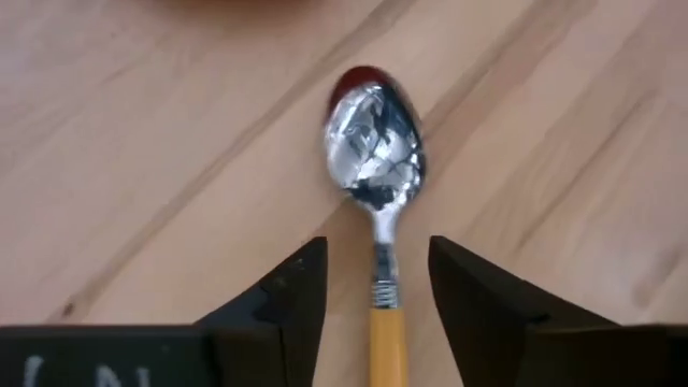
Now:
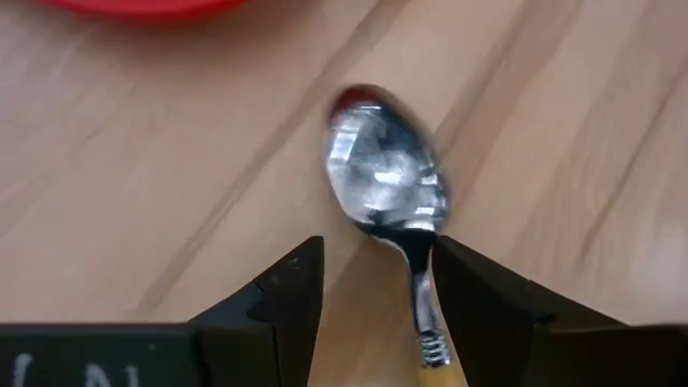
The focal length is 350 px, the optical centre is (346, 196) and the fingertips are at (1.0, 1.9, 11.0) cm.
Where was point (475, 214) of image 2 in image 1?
[442, 194]
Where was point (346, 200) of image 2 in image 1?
[336, 164]
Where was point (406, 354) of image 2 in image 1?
[363, 295]
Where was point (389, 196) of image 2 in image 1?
[375, 167]
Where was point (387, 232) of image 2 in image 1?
[367, 197]
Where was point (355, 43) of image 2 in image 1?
[366, 29]
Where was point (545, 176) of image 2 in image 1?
[508, 172]
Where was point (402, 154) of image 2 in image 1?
[392, 133]
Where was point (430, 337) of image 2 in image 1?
[385, 285]
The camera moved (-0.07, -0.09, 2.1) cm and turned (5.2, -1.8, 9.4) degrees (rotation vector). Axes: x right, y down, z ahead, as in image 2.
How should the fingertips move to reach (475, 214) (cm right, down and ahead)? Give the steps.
Match in image 1: (442, 194)
Lens distortion: small
Without the rotation = (442, 194) rotated by (-5.2, 1.8, -9.4) degrees = (455, 209)
Shift in x = 455 − 475 = -20 px
Pixels from centre = 455 − 346 = 109 px
Depth = (focal length × move right − pixels from centre × move ahead) / shift = (350 × (-0.07) − 109 × 2.1) / (-20) = (-24.5 − 228.9) / (-20) = -253.4 / (-20) = 12.7 cm
Right of the camera = (x − centre x) × depth / focal length = (475 − 346) × 12.7 / 350 = 4.7 cm
Down from the camera = (y − centre y) × depth / focal length = (214 − 196) × 12.7 / 350 = 0.7 cm
From the fingertips = (right, down, depth) − fingertips = (4.7, 0.7, 12.7) − (1.0, 1.9, 11.0) = (3.7, -1.2, 1.7) cm
Is that point where the fingertips would close? no
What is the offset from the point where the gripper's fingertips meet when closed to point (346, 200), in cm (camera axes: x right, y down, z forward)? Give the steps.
Match in image 1: (336, 164)
Lens distortion: small
Without the rotation = (336, 164) rotated by (-5.2, 1.8, -9.4) degrees = (345, 197)
Shift in y = 197 − 200 = -3 px, too small to triangulate
Depth ≈ 11.2 cm
Right of the camera = (x − centre x) × depth / focal length = (346 − 346) × 11.2 / 350 = 0.0 cm
Down from the camera = (y − centre y) × depth / focal length = (200 − 196) × 11.2 / 350 = 0.1 cm
From the fingertips = (right, down, depth) − fingertips = (0.0, 0.1, 11.2) − (1.0, 1.9, 11.0) = (-1.0, -1.8, 0.2) cm
Is that point where the fingertips would close? maybe
